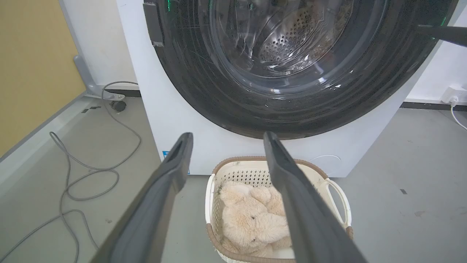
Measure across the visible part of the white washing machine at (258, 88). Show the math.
Physical span ≈ 60.5 cm
Opposite edges: (139, 88), (411, 88)
Span in the image = 411 - 139 = 272 px
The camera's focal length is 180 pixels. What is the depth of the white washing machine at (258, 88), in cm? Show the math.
Depth = focal length · physical span / span in the image = 180 · 60.5 / 272 = 40.0 cm
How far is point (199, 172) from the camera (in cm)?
58.4
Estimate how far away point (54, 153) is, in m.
0.688
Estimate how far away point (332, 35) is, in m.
0.364
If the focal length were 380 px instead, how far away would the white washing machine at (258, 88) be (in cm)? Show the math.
Depth = focal length · physical span / span in the image = 380 · 60.5 / 272 = 84.5 cm
